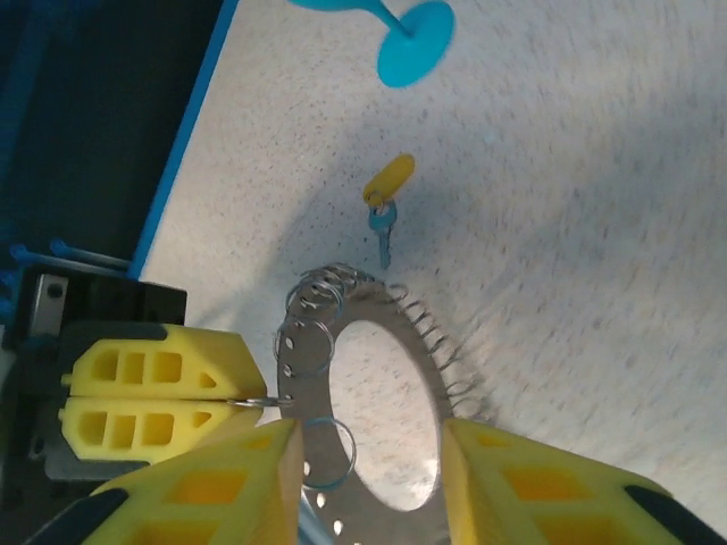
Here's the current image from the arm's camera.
gripper tip distance to the blue goblet @ x=415, y=45: 34.1 centimeters
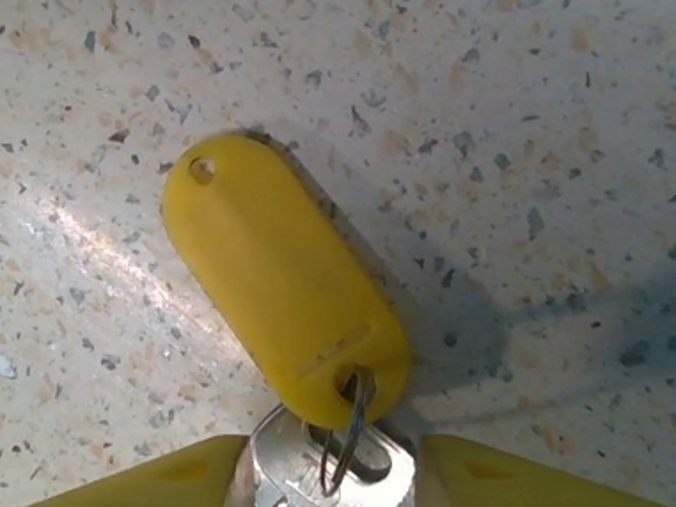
gripper tip distance to the yellow oblong plastic tag @ x=277, y=279: 2.7 centimeters
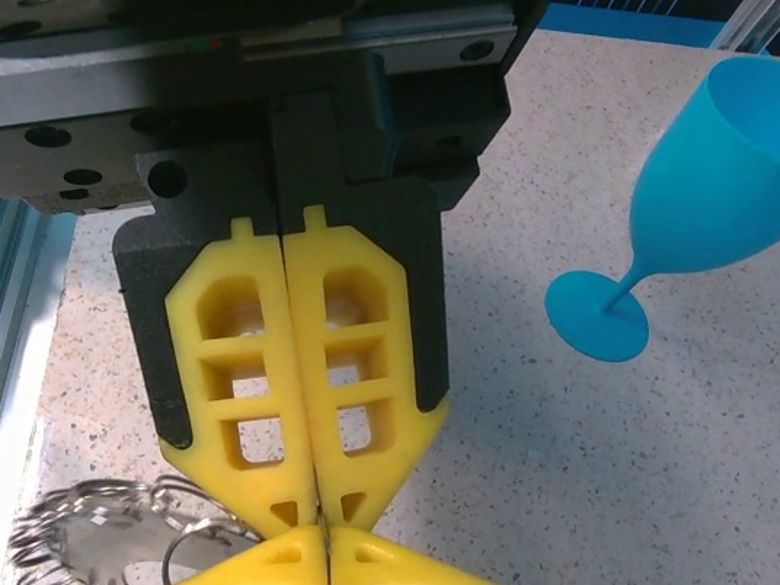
gripper tip distance to the blue goblet @ x=712, y=179: 26.4 centimeters
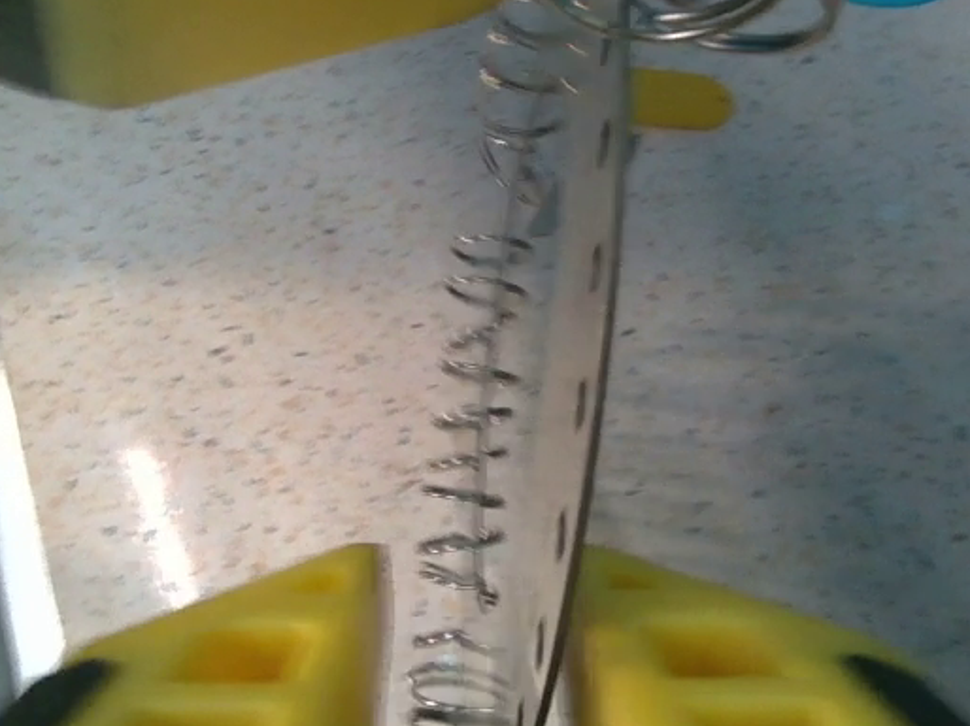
gripper tip distance to the key @ x=680, y=99: 21.1 centimeters
